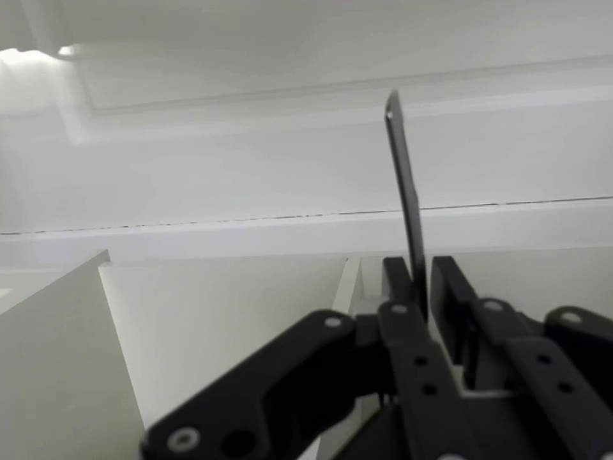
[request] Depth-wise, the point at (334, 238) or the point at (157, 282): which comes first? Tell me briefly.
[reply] The point at (157, 282), I think.
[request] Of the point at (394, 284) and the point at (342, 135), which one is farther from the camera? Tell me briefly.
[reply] That would be the point at (342, 135).
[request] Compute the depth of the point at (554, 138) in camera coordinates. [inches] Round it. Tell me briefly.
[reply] 20 in from the camera.
